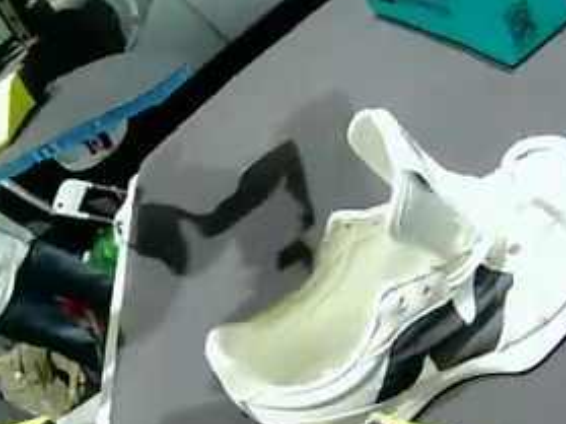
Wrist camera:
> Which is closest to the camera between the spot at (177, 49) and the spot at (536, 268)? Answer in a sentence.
Looking at the spot at (177, 49) and the spot at (536, 268), the camera sits closer to the spot at (536, 268).
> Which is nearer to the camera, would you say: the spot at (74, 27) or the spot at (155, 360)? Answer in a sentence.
Looking at the spot at (74, 27) and the spot at (155, 360), what sits nearer the lens is the spot at (74, 27).
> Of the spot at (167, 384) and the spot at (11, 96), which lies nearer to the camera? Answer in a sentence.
Of the spot at (167, 384) and the spot at (11, 96), the one in front from the camera's view is the spot at (11, 96).
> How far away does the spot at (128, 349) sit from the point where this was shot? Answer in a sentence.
The picture puts the spot at (128, 349) at a depth of 531 mm.
